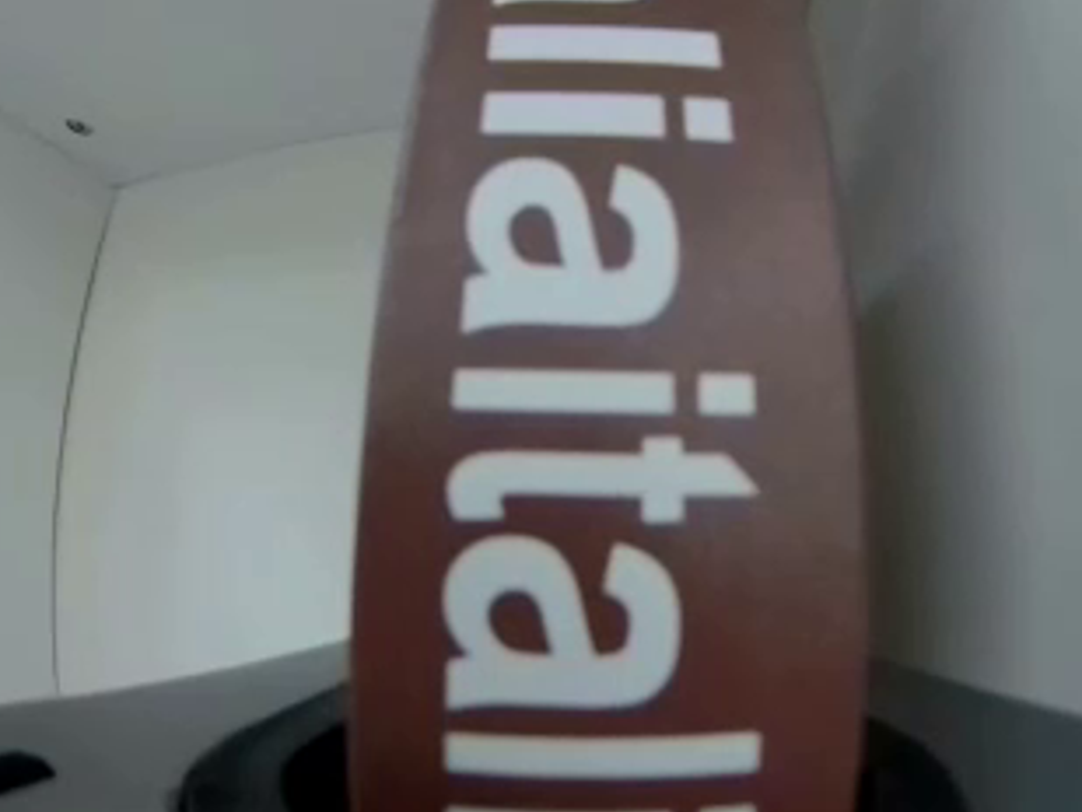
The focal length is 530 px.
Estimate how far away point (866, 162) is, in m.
0.136
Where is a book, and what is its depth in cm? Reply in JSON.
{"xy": [614, 362], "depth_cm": 5.6}
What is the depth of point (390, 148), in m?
0.217
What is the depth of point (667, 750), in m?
0.047
